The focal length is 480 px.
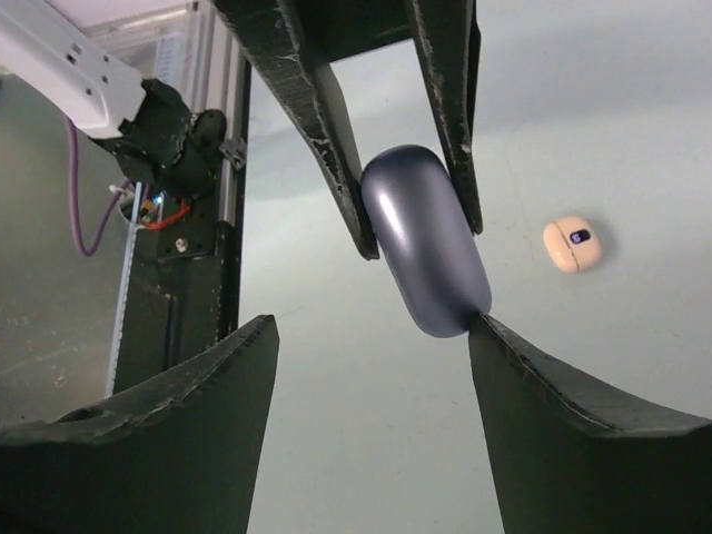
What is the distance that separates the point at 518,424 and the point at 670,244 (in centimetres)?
42.7

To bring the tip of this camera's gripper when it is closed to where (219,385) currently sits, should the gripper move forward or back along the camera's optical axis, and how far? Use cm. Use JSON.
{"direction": "back", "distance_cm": 5.5}

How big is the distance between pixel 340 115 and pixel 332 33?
3.5cm

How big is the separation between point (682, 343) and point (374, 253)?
377mm

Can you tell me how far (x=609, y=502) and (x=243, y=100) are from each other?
25.20 inches

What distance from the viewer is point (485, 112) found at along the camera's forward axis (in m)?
0.530

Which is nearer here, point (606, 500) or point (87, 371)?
point (606, 500)

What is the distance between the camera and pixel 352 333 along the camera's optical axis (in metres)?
0.481

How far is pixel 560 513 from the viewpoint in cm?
7.7

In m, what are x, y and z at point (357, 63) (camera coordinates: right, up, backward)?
(0.003, 0.254, -0.599)

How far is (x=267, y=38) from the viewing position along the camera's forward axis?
12.6cm

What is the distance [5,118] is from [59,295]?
0.334 m

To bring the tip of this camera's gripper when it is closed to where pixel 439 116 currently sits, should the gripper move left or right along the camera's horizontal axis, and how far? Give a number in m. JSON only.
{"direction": "right", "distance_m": 0.018}

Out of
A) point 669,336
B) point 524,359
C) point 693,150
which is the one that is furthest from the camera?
point 693,150

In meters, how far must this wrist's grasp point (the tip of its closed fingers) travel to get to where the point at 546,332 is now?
0.336

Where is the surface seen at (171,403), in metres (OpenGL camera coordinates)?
(-0.031, -0.023, -0.080)

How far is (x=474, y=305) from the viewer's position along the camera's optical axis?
0.140 meters

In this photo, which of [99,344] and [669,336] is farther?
[99,344]

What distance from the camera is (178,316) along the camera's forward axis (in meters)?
0.533

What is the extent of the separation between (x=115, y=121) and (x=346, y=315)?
0.911 feet

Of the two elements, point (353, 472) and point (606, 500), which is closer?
point (606, 500)

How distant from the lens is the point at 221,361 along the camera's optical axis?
0.103m

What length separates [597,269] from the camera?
1.450ft

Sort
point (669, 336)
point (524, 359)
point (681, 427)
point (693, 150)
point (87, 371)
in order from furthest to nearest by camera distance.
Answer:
point (87, 371) > point (693, 150) > point (669, 336) > point (524, 359) > point (681, 427)

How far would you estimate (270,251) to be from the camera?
21.15 inches

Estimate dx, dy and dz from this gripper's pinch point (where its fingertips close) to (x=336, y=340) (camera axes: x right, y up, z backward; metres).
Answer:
(-0.025, -0.057, -0.334)

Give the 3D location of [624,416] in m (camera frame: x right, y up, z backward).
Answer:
(0.040, -0.022, -0.069)
